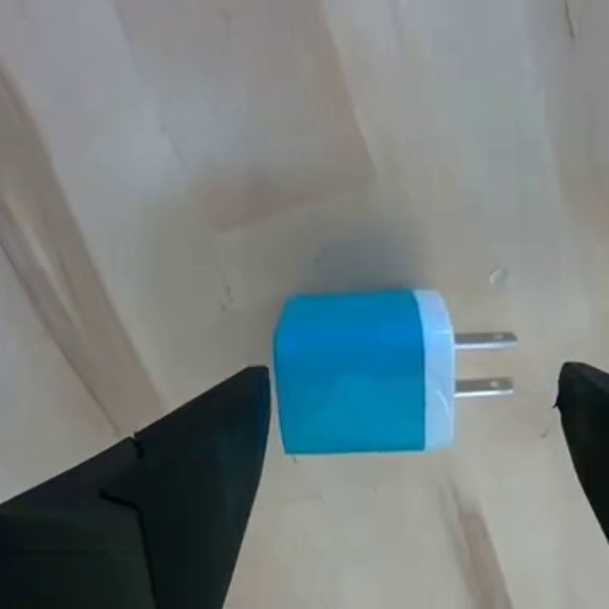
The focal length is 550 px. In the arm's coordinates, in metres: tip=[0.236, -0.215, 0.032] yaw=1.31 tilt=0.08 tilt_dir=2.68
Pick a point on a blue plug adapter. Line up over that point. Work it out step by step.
Blue plug adapter: at (361, 374)
Going straight down, the gripper lands at: (425, 380)
Error right in the image ≈ -0.014 m
Error up in the image ≈ 0.001 m
Image right, in the arm's axes = (cos(yaw), sin(yaw)) = (cos(1.31), sin(1.31)) = (0.258, 0.966)
Image up, in the arm's axes = (-sin(yaw), cos(yaw)) = (-0.966, 0.258)
Move = error right × image right + error up × image up = -0.014 × (0.258, 0.966) + 0.001 × (-0.966, 0.258) = (-0.005, -0.013) m
New position = tip + move = (0.236, -0.215) + (-0.005, -0.013) = (0.231, -0.228) m
Length of the move = √((-0.005)² + (-0.013)²) = 0.014 m
Lined up already (within 0.02 m)? 0.014 < 0.02, so yes
